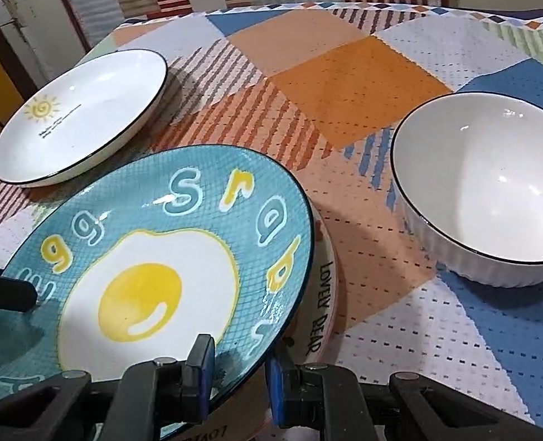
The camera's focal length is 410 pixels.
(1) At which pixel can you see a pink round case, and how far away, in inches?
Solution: This image doesn't seem to have a pink round case in it.
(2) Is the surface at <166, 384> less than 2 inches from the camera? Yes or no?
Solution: No.
